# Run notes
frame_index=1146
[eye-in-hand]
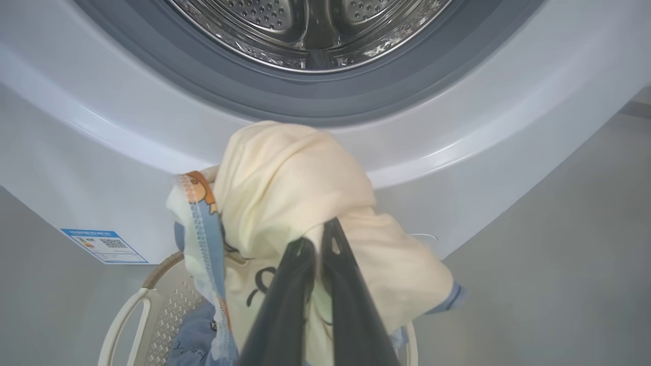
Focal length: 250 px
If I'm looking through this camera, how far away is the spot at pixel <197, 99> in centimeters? 19.7
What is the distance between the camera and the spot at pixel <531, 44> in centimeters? 18.2
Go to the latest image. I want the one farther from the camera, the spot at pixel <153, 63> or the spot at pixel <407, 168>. spot at pixel <407, 168>
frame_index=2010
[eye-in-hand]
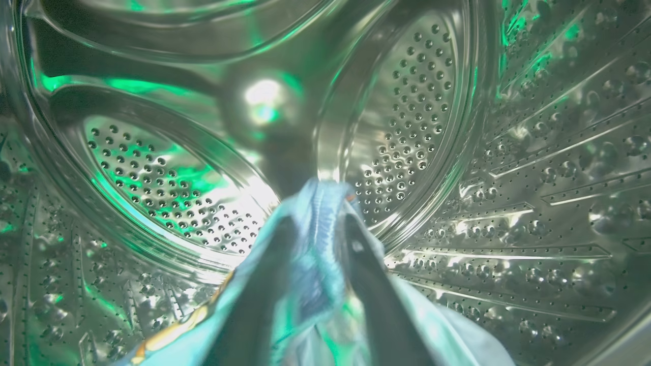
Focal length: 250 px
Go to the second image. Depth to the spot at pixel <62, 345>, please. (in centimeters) 19.6
